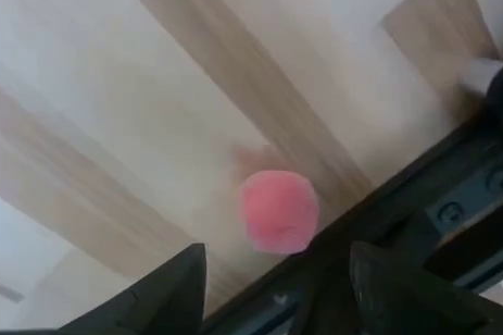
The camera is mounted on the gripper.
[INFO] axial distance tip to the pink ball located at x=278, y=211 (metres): 0.022
